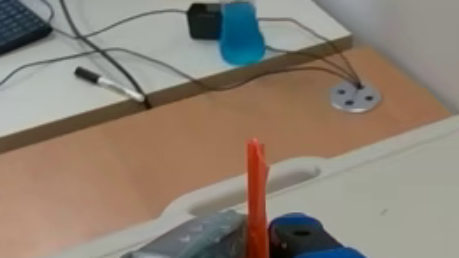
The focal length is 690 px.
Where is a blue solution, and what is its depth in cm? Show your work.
Position in the image: (241, 39)
Edges: (242, 2), (242, 65)
Apparent size = 65 - 2 = 63 px
True size ≈ 9.1 cm
Distance from the camera = focal length × true size / apparent size = 690 × 9.1 / 63 = 99.7 cm
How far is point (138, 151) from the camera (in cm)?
89.7
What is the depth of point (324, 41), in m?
1.07
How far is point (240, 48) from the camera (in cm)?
102.7
